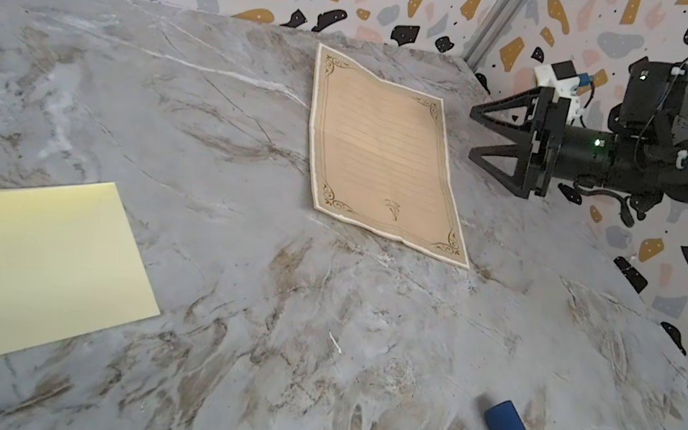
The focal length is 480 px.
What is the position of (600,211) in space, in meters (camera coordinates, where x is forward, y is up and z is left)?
(0.748, 0.003, -0.404)

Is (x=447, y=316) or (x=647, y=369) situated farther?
(x=647, y=369)

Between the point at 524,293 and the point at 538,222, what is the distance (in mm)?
141

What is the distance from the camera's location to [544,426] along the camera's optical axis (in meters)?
0.426

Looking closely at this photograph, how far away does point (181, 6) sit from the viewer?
1.812 feet

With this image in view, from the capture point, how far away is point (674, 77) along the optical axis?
1.545ft

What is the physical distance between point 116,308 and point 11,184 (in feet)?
0.367

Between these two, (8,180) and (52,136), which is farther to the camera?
(52,136)

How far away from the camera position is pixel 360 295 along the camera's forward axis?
0.418m

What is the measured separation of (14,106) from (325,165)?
0.864ft

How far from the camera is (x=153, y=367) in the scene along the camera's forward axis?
1.000 ft

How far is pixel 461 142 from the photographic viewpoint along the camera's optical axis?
671 mm

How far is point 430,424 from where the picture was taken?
37.3 cm

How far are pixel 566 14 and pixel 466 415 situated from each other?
0.637 m

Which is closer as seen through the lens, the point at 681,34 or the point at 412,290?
the point at 412,290

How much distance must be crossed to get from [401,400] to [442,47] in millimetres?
648

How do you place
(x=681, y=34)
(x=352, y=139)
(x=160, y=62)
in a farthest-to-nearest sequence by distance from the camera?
(x=681, y=34), (x=352, y=139), (x=160, y=62)

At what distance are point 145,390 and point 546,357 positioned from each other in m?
0.379

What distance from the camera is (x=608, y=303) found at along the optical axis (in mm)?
598

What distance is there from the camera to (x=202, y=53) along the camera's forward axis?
20.47 inches

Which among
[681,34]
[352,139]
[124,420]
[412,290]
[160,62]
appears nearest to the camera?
[124,420]

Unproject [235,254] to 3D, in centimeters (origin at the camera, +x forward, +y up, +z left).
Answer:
(38.5, -3.0, 8.5)

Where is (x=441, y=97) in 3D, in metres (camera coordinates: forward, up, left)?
(0.721, 0.161, -0.146)
